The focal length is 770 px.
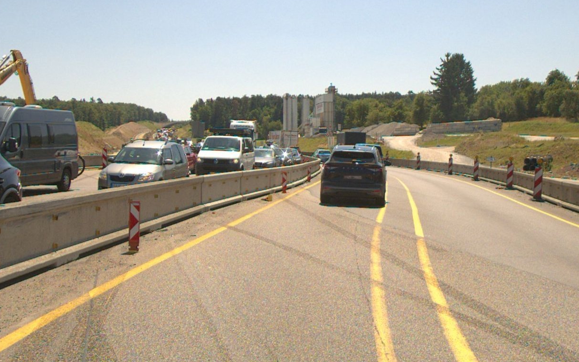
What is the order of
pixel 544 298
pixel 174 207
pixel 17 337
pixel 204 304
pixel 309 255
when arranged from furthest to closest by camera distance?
pixel 174 207, pixel 309 255, pixel 544 298, pixel 204 304, pixel 17 337

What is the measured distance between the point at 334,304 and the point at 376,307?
44cm

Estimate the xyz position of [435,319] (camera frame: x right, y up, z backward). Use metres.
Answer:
(1.31, -1.19, -6.95)

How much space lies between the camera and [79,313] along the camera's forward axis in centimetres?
696

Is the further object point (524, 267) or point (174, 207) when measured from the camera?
point (174, 207)

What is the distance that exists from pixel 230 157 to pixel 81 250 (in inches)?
835

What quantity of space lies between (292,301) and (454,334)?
5.78ft

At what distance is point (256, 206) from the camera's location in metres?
19.8

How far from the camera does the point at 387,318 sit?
6970 mm

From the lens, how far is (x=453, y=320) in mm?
6845

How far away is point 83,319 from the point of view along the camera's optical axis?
262 inches

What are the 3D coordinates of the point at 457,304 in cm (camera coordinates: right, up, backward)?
(167, -117, -767)

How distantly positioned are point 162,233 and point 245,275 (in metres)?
4.42

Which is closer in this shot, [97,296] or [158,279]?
[97,296]

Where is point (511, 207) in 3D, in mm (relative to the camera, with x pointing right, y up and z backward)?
(6605, -765, -22758)

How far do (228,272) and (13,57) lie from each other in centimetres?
4570

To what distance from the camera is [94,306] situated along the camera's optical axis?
284 inches

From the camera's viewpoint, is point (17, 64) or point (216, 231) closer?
point (216, 231)

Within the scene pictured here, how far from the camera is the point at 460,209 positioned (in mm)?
21123

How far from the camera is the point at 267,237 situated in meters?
13.0

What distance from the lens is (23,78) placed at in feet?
170

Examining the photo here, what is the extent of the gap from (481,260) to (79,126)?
683 inches

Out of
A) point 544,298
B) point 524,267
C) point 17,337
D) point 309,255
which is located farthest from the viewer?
point 309,255
